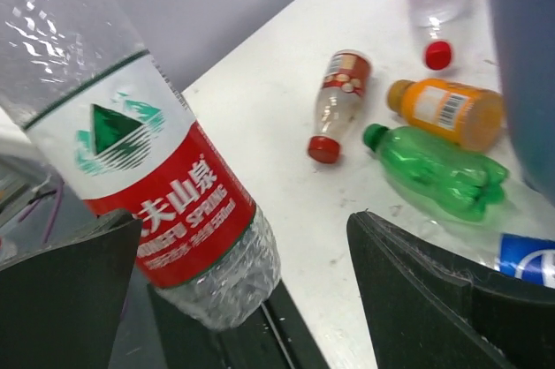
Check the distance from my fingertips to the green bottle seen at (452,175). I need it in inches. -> 10.4
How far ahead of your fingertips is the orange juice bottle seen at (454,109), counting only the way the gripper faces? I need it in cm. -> 19.7
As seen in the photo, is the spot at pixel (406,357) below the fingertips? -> yes
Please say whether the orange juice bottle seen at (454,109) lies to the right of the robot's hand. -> yes
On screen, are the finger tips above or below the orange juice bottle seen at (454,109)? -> below
